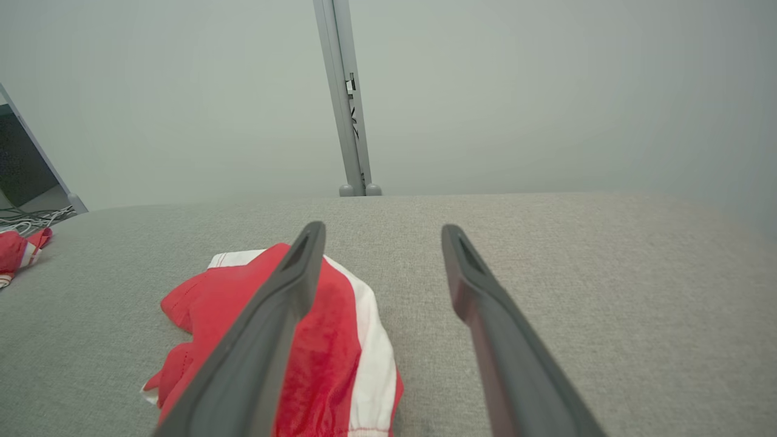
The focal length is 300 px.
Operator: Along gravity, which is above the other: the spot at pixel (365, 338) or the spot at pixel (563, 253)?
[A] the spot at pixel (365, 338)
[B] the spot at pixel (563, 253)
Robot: A
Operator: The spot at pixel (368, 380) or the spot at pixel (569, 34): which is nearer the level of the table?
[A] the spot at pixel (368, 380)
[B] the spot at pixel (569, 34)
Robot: A
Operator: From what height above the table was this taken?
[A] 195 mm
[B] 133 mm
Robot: A
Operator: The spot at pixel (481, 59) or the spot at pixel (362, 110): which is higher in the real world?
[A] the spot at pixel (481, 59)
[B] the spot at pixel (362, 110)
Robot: A
